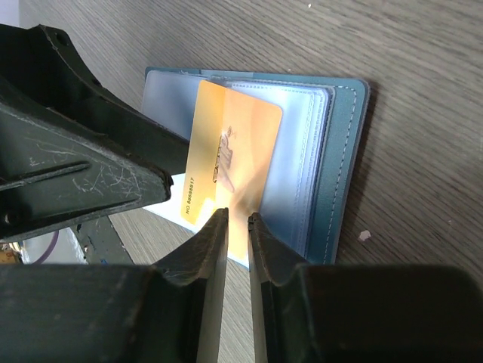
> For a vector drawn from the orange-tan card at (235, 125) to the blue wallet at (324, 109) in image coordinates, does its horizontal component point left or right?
Right.
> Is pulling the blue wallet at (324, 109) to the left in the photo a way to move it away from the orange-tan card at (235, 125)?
No.
